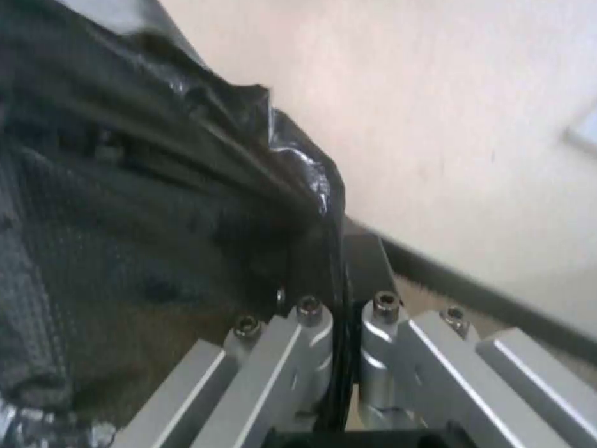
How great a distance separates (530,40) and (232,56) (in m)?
0.327

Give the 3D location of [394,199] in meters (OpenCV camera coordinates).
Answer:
(0.148, -0.028, 0.480)

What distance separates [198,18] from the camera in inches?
15.16

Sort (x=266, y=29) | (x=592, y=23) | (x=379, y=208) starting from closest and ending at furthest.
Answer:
(x=592, y=23) < (x=266, y=29) < (x=379, y=208)

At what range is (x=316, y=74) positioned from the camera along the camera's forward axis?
38.2cm

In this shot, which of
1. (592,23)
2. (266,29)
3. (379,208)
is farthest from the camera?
(379,208)

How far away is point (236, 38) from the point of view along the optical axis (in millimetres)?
386

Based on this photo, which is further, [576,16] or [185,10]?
[185,10]

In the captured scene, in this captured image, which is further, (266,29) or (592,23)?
(266,29)

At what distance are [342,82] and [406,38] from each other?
0.277 ft

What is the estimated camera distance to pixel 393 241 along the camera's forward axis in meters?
0.543

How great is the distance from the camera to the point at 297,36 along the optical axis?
1.174ft

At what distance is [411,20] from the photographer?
0.994 feet

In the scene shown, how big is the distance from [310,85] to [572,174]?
32.1 cm

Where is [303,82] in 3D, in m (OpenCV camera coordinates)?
(0.007, -0.134, 0.394)

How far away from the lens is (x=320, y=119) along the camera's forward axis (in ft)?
1.391

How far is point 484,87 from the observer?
324 millimetres

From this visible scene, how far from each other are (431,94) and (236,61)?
9.59 inches

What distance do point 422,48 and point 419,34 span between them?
13mm

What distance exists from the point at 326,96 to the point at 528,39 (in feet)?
0.695

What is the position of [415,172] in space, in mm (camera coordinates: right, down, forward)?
(164, -54, 435)

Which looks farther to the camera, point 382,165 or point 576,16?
point 382,165

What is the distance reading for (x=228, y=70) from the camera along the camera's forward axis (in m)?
0.422
